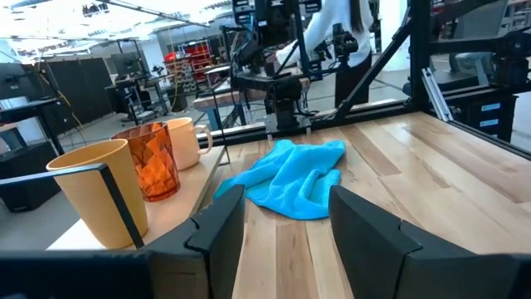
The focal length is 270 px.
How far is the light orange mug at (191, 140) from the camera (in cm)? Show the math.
Actual span ≈ 9.3 cm
Edges: (187, 118), (196, 163)
Apparent span = √((196 - 187)² + (163 - 118)²) = 46 px
Depth = focal length × actual span / apparent span = 270 × 9.3 / 46 = 54.6 cm
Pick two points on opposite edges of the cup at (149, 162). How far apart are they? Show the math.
Actual span ≈ 13.4 cm
Edges: (137, 126), (162, 199)
Apparent span = √((162 - 137)² + (199 - 126)²) = 77 px
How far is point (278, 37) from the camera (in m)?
0.613
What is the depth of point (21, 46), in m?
4.069
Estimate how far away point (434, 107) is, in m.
0.678
